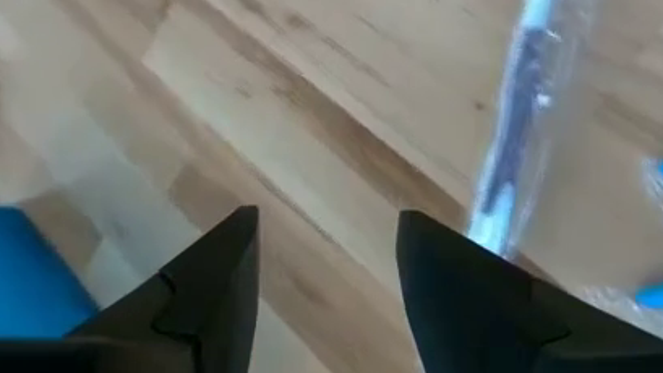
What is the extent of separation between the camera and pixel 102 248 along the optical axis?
267 mm

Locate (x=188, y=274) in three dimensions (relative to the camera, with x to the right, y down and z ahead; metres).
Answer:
(-0.020, 0.013, 0.074)

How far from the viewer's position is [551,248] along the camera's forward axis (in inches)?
7.02

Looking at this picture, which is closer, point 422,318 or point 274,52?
point 422,318

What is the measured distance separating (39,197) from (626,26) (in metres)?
0.287

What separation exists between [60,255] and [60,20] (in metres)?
0.128

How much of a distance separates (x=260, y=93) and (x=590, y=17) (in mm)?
122

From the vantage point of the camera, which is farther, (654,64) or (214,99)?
(214,99)

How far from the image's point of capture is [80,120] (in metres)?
0.264

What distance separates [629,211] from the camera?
0.551ft

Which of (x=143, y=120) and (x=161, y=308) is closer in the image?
(x=161, y=308)

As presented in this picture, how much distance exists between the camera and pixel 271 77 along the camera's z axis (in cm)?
21.4

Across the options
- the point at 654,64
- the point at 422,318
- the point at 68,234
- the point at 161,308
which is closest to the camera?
the point at 161,308

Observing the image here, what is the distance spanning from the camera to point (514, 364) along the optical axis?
6.7cm

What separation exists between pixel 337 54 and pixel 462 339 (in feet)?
0.465

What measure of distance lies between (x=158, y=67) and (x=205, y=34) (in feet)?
0.101

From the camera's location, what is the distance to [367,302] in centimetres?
20.8

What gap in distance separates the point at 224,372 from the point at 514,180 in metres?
0.134

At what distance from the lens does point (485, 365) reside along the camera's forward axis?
0.075m

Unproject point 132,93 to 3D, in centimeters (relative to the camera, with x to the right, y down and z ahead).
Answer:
(-9.8, -4.6, 24.7)

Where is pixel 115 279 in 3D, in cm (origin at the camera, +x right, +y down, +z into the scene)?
(-11.2, 4.8, 26.5)

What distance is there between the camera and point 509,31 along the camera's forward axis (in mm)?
175

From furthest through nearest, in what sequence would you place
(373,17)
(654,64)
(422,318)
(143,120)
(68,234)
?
(68,234)
(143,120)
(373,17)
(654,64)
(422,318)
